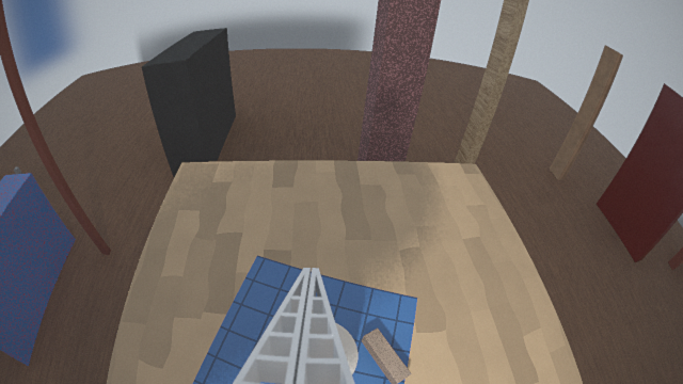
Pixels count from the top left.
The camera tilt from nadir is 47 degrees.
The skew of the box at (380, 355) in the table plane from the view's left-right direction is 59 degrees.
